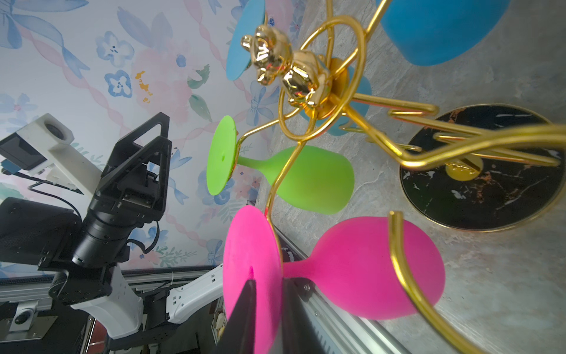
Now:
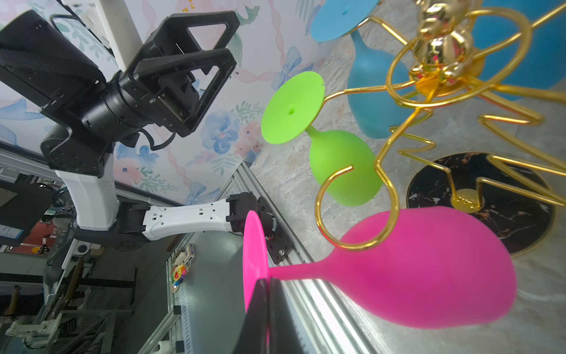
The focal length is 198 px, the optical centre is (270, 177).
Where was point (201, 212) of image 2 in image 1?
[213, 279]
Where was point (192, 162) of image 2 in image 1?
[200, 223]
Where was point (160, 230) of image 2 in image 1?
[183, 311]
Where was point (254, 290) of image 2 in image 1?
on the gripper
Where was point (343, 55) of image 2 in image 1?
hidden
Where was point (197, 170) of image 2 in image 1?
[207, 228]
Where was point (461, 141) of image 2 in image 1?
[440, 107]
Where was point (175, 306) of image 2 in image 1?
out of view
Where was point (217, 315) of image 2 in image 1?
out of view
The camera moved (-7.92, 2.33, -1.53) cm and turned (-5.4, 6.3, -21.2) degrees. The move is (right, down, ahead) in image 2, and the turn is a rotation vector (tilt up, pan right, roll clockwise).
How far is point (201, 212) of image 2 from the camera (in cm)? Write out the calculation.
In image 1: (213, 279)
Lens distortion: small, but non-square pixels can throw off triangulation
Depth ≈ 46.4 cm
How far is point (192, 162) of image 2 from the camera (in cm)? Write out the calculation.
In image 1: (200, 223)
Lens distortion: small
Without the rotation = (200, 223) rotated by (5.4, -6.3, 21.2) degrees = (167, 173)
Disparity in x = 167 − 192 = -25 px
Pixels from centre = 167 − 270 = -103 px
Depth = (focal length × move right − pixels from centre × move ahead) / disparity = (198 × (-7.92) − (-103) × (-1.53)) / (-25) = (-1568.16 − 157.59) / (-25) = -1725.75 / (-25) = 69.0 cm
